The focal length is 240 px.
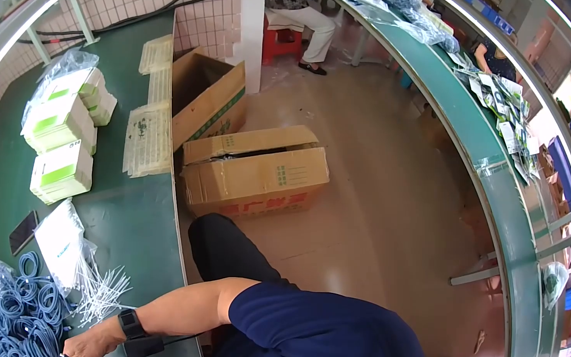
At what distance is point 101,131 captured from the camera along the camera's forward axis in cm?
52.1

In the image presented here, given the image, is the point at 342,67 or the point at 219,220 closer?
the point at 219,220

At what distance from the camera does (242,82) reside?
121.9 centimetres

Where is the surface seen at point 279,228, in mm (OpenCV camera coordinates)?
(-31, 270, 1268)

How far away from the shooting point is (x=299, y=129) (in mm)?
1118

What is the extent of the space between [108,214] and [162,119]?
28.7 cm

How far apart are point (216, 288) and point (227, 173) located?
62.2cm

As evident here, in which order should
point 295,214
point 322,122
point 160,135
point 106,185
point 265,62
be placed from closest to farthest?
point 106,185
point 160,135
point 295,214
point 322,122
point 265,62

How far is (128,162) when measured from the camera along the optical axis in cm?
49.3

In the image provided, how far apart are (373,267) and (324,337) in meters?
1.20

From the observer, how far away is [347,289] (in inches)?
45.87

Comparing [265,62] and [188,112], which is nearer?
[188,112]

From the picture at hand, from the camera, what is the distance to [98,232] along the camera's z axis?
1.336 feet

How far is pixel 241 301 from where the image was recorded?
31.1cm

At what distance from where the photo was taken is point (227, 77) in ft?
3.51

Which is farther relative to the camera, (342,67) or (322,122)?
(342,67)

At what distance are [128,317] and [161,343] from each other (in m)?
0.07

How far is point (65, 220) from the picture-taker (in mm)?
382

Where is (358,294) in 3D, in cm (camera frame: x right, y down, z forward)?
(42.4, 63.0, 115.8)

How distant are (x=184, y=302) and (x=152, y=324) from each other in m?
0.07

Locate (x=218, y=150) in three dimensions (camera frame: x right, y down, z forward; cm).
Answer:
(-28.4, -12.2, 98.4)

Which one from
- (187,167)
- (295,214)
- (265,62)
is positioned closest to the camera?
(187,167)

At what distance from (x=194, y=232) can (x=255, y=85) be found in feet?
4.12
